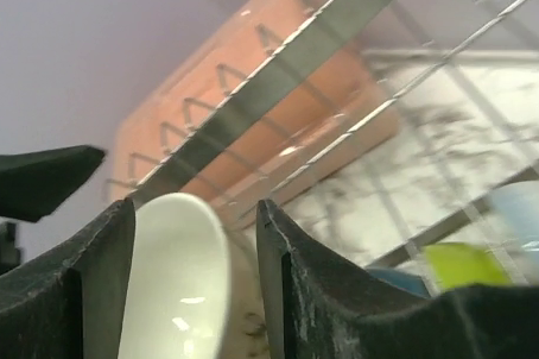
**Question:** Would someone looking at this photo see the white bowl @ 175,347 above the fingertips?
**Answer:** no

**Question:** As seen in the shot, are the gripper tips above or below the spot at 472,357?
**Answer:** above

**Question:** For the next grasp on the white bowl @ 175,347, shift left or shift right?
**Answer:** left

